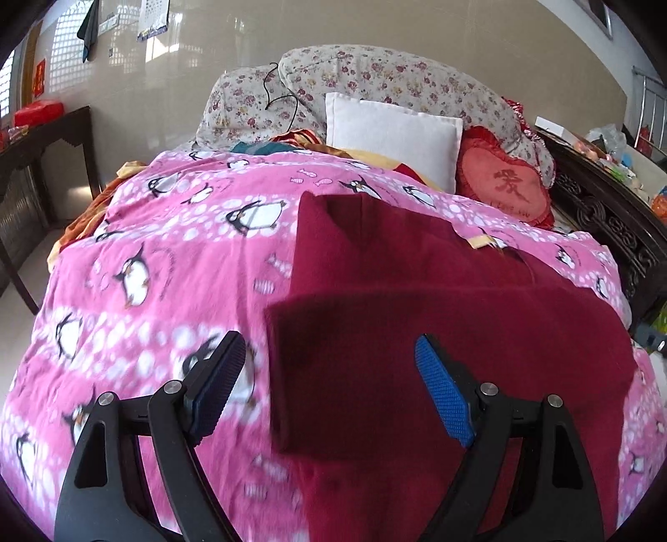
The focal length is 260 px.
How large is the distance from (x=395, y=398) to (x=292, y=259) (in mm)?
112

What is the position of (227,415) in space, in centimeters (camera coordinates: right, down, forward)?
(-6.3, 8.7, 13.0)

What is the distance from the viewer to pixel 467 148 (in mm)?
663

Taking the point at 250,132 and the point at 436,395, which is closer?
the point at 436,395

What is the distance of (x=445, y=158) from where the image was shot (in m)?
0.612

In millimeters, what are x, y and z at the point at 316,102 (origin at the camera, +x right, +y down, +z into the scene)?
(-43, -504, 638)

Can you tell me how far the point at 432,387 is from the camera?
0.089 m

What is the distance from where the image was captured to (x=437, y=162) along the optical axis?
59.9 cm

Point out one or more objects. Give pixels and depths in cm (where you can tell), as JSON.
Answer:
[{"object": "floral bolster", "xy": [375, 80], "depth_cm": 60.5}, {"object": "pink penguin quilt", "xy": [146, 272], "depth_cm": 16.8}, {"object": "dark red garment", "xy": [437, 333]}, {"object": "red heart cushion", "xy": [505, 183], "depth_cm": 61.9}, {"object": "black hanger", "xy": [269, 102]}, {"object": "white pillow", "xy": [392, 137], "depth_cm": 58.3}]

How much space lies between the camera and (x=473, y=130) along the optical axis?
65.3 cm

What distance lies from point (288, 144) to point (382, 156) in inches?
9.33

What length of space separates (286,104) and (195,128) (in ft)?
1.922

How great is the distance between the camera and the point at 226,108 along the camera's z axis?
2.036 ft

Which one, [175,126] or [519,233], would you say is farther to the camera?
[175,126]

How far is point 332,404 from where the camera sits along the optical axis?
111 mm

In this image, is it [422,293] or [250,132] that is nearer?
[422,293]

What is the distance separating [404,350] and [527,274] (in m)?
0.190

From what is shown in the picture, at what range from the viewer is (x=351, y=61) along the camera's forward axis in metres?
0.582
